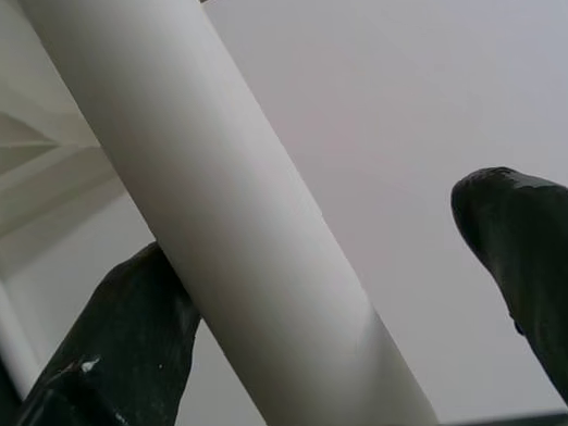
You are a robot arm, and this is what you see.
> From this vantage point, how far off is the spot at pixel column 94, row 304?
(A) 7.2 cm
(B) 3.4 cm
(A) 7.2 cm
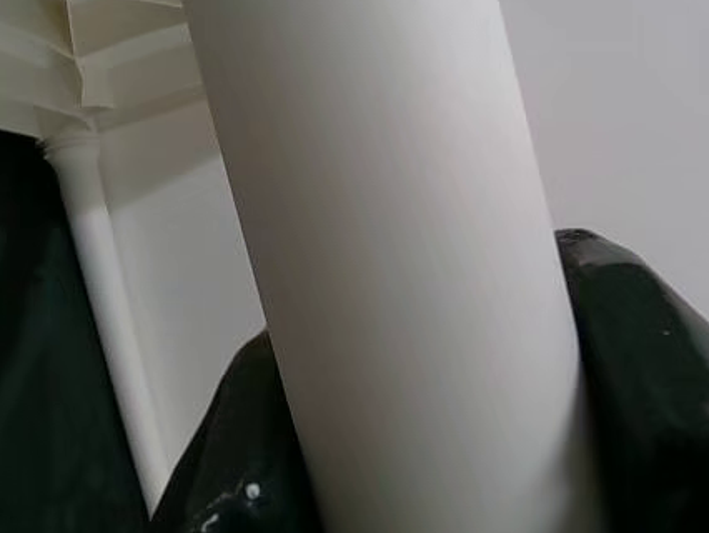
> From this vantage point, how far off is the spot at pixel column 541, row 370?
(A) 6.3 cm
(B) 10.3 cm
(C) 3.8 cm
(A) 6.3 cm
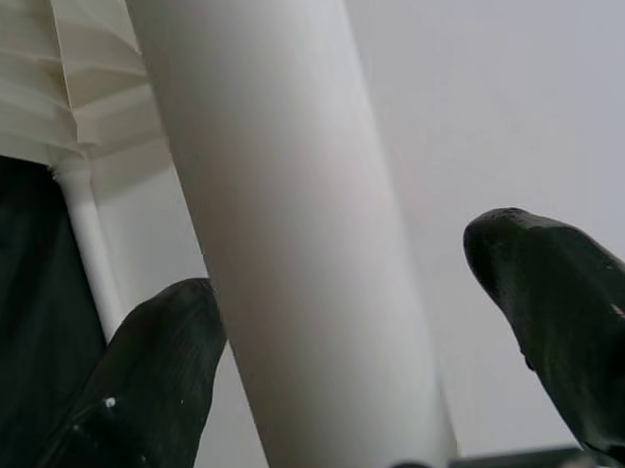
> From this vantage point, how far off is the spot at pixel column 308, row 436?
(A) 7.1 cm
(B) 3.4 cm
(A) 7.1 cm
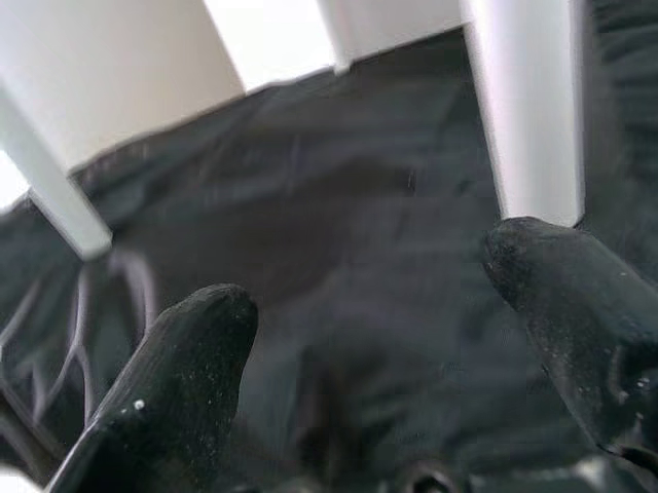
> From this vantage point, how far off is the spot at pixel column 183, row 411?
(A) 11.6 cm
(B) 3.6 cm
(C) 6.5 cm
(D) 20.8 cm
(C) 6.5 cm
